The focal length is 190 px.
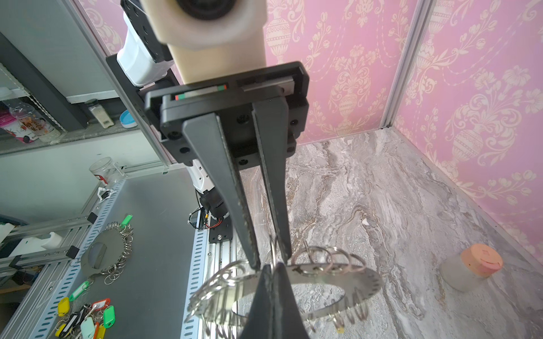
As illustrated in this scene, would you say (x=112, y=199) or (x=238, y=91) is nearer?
(x=238, y=91)

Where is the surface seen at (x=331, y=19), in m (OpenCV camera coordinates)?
(0.189, -0.442, 0.618)

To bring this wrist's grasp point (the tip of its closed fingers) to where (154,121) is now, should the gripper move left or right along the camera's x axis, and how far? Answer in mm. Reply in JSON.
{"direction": "left", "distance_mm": 71}

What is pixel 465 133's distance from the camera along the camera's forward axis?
22.99 inches

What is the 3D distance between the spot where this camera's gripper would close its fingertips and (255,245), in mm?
15

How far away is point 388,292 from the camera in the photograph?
0.45 meters

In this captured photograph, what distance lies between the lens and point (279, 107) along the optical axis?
10.8 cm

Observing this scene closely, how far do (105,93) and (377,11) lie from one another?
104.2cm

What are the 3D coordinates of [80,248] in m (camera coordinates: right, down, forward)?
(-0.617, 0.248, 0.608)

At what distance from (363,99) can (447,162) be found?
370 millimetres

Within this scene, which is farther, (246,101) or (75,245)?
(75,245)

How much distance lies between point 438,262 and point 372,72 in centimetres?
63.4

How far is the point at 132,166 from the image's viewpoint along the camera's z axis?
86.6 cm

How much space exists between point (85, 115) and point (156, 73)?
2.632ft

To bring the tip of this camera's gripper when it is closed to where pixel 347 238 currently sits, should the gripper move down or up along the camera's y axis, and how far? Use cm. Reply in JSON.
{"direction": "down", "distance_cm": 14.4}

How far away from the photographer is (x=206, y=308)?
0.12 metres

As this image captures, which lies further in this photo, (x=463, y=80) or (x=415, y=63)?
(x=415, y=63)

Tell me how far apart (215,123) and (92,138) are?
3.310 ft

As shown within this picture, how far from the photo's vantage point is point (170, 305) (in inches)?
18.63

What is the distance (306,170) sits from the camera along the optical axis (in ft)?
2.40

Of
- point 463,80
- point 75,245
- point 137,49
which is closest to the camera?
point 137,49

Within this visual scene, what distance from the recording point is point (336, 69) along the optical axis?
723 mm

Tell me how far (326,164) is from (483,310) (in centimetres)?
50.8

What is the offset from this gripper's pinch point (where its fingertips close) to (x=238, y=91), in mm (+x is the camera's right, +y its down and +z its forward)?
(-20, -92, 19)

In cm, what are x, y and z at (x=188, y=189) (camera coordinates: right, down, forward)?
(-32.5, 8.9, 73.1)

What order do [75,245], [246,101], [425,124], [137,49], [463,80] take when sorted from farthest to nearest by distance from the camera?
[425,124] → [75,245] → [463,80] → [137,49] → [246,101]

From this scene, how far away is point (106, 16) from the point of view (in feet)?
1.75
